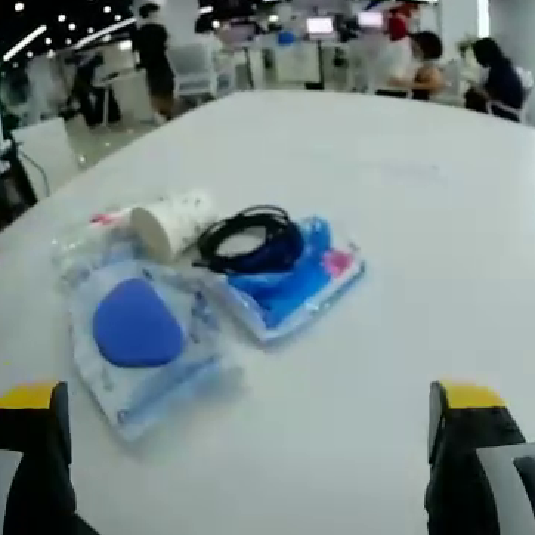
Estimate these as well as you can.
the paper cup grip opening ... 58 mm.
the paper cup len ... 92 mm.
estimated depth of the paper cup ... 311 mm.
